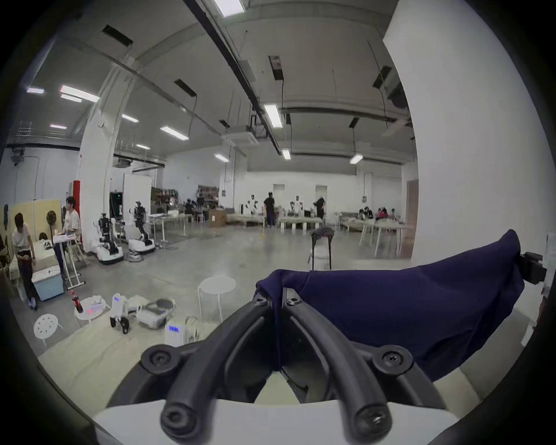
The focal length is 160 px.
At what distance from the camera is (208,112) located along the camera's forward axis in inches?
233.30

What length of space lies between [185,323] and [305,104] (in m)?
7.149

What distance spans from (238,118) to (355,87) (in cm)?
539.1

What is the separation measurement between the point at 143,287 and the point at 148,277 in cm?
35.2

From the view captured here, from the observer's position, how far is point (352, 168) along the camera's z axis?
827.1 cm

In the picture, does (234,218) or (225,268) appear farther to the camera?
(234,218)

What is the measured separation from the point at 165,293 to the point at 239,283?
104.8cm

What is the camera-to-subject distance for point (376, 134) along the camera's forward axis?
23.700ft

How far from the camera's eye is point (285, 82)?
4.254m

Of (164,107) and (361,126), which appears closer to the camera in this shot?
(164,107)

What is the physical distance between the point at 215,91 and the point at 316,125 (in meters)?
5.218

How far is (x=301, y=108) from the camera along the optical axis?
367.3 centimetres

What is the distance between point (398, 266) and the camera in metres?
2.727

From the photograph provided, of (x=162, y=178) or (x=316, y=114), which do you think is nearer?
(x=316, y=114)

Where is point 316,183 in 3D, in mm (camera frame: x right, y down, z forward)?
(2037, -2097, 8494)

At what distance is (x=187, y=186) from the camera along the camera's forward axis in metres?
9.423

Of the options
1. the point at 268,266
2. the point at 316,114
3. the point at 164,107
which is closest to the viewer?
the point at 268,266

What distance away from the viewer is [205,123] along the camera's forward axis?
5.229 metres

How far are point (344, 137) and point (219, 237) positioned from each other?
27.902 feet

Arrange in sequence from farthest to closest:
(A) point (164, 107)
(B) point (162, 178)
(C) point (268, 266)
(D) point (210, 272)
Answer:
(B) point (162, 178), (A) point (164, 107), (C) point (268, 266), (D) point (210, 272)

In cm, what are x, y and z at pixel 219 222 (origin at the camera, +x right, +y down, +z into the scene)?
(-271.5, -3.2, 725.4)

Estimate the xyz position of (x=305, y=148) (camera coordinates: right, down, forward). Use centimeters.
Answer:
(162.5, -439.4, 895.2)

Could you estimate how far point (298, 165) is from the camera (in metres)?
8.502
